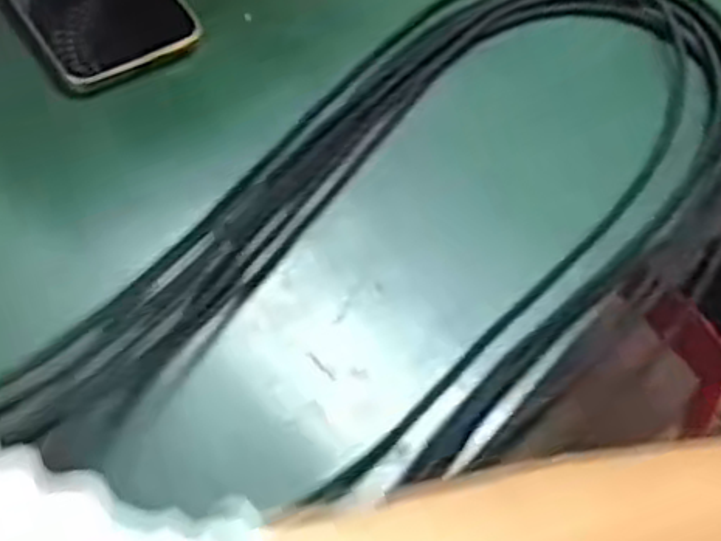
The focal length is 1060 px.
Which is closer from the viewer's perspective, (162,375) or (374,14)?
(162,375)

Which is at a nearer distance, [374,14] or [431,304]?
[431,304]

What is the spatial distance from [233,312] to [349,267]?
0.182 ft

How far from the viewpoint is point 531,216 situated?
0.497 meters

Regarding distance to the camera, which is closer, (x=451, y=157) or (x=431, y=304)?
(x=431, y=304)

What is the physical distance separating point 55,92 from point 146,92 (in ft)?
0.151

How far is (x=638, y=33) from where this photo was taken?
0.567 m

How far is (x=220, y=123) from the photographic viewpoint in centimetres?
53.6

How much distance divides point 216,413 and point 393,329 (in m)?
0.083

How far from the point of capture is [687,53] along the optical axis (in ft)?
1.848

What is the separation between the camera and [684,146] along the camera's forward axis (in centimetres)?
53.0

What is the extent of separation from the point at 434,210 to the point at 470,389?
0.089m

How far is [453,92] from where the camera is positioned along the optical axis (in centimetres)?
53.0

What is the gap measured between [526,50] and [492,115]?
4.5 centimetres

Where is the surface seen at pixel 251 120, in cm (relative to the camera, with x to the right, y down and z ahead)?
(-5.5, -7.7, 54.0)

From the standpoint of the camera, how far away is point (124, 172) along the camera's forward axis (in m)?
0.523

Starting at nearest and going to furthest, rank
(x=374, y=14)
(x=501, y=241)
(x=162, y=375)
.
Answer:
1. (x=162, y=375)
2. (x=501, y=241)
3. (x=374, y=14)

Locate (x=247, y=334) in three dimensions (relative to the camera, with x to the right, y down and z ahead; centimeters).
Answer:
(-4.8, 2.7, 44.6)

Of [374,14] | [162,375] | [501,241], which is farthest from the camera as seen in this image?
[374,14]

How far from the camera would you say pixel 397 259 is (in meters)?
0.476

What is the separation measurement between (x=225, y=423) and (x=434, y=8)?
0.254 metres

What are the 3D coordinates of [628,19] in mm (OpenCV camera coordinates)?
(130, -127, 573)

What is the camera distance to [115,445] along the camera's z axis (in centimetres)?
39.8
